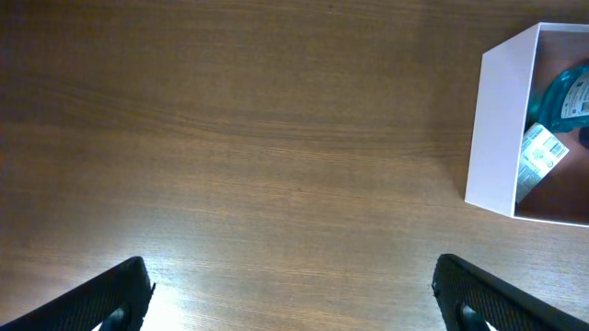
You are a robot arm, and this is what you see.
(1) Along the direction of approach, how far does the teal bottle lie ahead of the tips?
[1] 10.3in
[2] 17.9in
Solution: [1]
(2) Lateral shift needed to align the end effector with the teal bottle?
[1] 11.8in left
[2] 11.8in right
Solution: [2]
